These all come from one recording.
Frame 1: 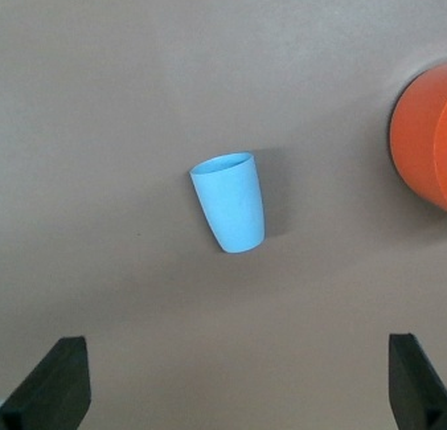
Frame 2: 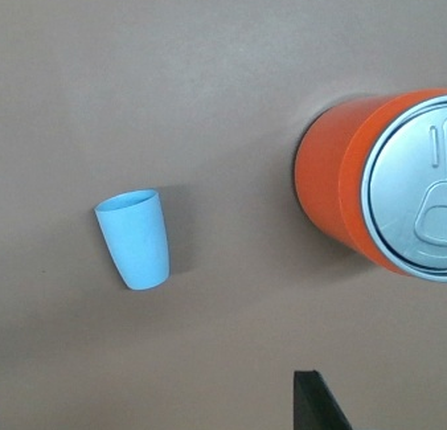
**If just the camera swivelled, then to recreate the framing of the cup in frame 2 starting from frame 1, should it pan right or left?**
right

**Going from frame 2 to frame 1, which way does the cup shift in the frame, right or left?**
right

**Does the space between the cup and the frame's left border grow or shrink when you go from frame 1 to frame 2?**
shrink

